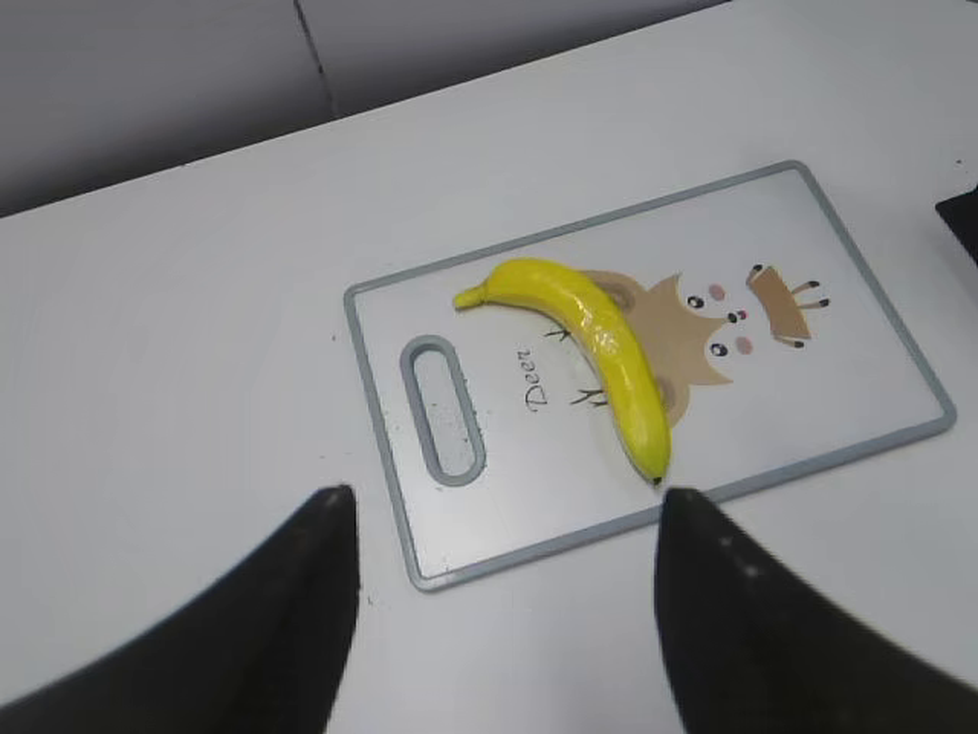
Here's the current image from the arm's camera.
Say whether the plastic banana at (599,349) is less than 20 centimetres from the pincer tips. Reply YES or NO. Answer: NO
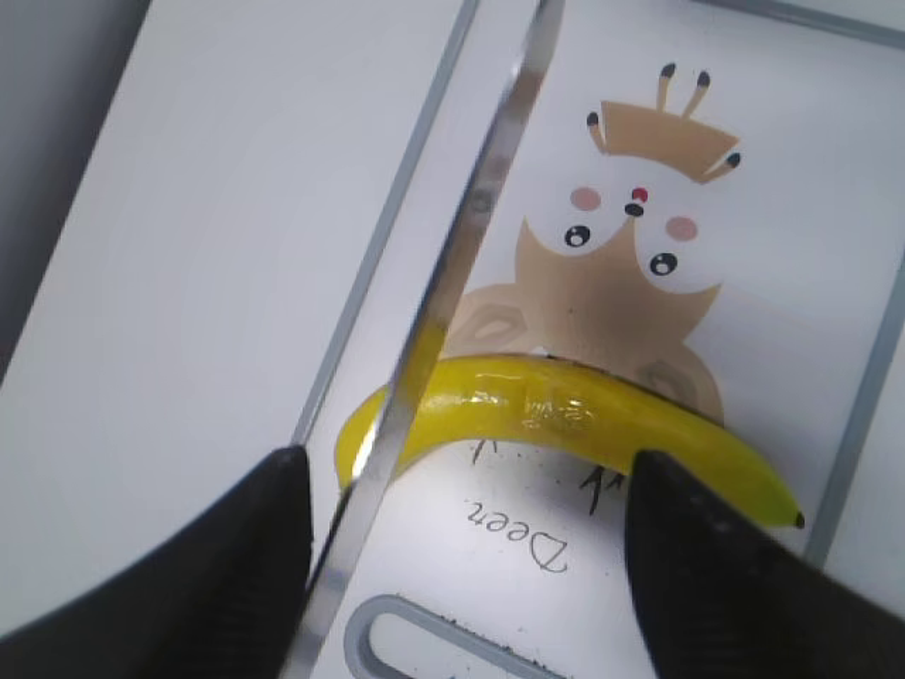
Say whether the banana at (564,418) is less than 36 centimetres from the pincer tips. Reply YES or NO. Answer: YES
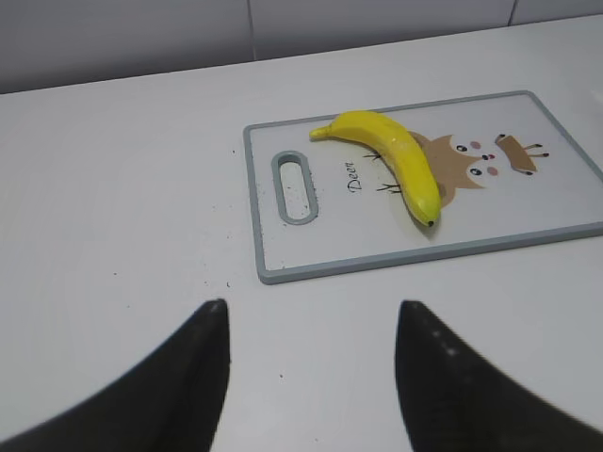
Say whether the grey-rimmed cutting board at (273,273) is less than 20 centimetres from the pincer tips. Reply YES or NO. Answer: NO
